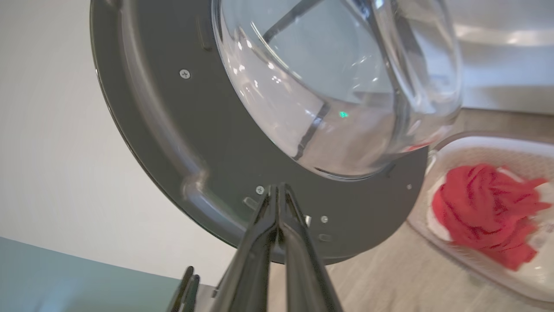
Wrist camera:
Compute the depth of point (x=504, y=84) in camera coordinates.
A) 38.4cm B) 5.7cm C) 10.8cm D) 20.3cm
A
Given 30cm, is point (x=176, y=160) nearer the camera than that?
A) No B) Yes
B
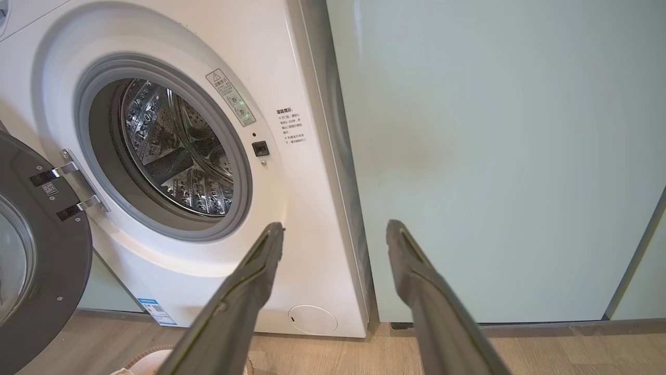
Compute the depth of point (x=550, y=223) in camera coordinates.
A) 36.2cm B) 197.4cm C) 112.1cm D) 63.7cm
A
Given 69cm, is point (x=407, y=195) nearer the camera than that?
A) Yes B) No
A
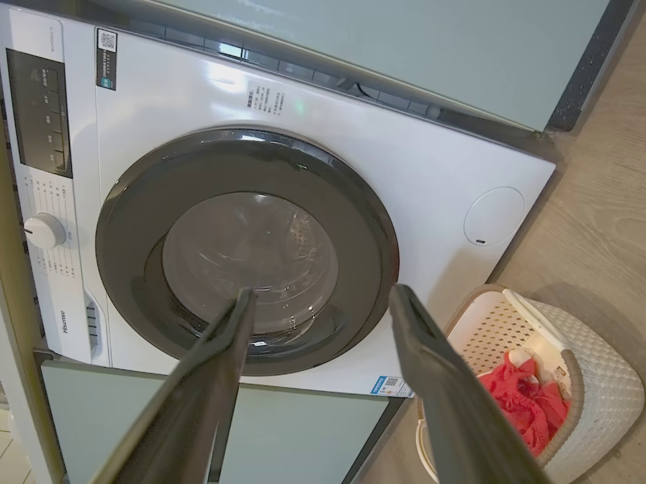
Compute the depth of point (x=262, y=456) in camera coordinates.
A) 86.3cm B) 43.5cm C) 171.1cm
A
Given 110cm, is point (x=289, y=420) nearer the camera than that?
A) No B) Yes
B
